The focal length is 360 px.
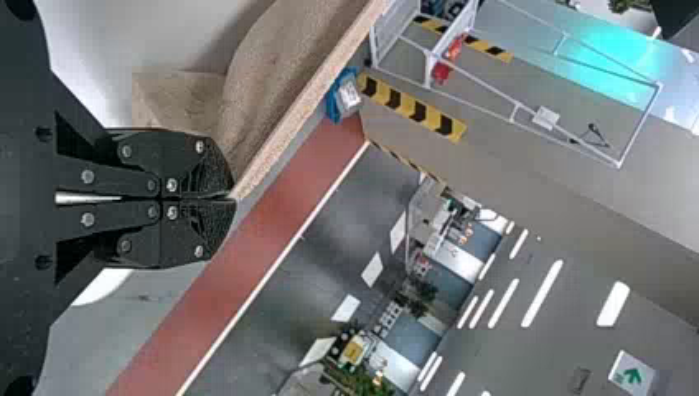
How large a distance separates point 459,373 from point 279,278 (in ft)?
21.21

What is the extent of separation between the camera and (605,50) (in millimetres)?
2240

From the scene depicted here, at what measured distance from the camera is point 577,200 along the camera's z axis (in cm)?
199.1

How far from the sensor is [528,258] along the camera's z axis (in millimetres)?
8549

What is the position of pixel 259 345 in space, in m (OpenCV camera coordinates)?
(-1.004, 1.572, 3.758)

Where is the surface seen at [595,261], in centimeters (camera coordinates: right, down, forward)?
(164.0, 44.2, 241.4)

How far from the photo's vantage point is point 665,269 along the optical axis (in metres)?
2.02

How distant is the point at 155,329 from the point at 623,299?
13.004 ft

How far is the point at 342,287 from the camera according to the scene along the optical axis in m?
5.67

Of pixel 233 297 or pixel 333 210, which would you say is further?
pixel 333 210

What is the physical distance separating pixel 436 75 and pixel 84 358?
2.30 m

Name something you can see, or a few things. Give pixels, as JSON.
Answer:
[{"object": "towel", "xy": [281, 75]}]

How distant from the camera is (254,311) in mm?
3177

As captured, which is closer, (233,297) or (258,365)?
(233,297)

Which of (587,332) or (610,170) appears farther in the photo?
(587,332)

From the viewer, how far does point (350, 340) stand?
26.888 ft

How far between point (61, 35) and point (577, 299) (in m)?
5.34

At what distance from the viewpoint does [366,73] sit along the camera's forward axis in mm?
2377
